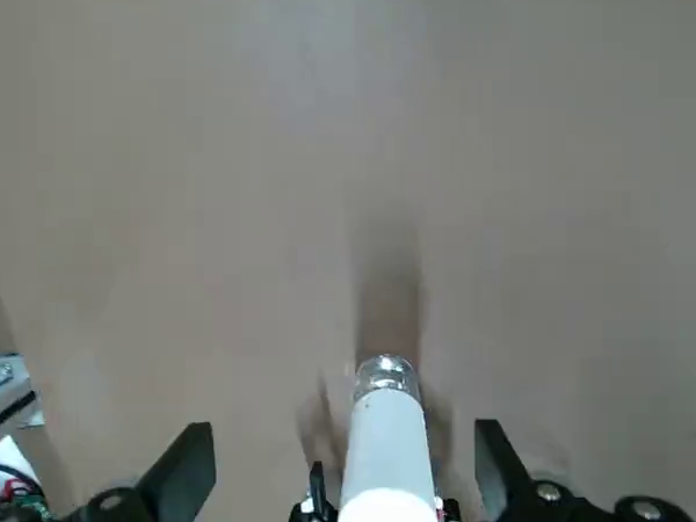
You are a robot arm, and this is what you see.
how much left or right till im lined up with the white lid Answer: Around 0.014 m to the right.
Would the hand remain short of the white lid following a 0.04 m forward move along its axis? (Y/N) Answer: Y.
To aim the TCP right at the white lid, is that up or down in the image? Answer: Down from the camera's view.
